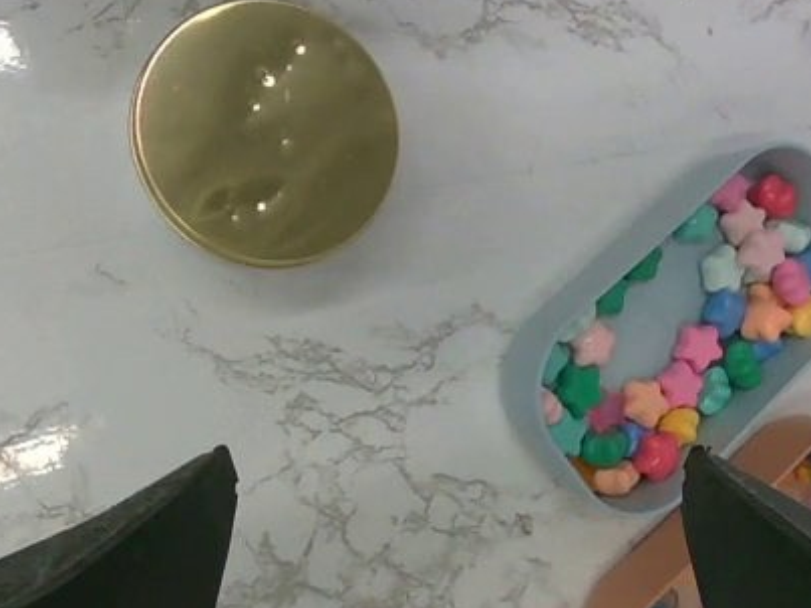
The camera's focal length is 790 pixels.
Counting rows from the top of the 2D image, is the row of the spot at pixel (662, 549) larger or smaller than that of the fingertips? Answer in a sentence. The row number is larger for the spot at pixel (662, 549).
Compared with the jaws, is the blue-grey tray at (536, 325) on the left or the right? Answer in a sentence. That's right.
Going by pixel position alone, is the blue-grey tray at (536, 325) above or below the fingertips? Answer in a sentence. The blue-grey tray at (536, 325) appears above the fingertips in the 2D image.
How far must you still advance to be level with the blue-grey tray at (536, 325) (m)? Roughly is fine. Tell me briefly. 0.15 m forward.
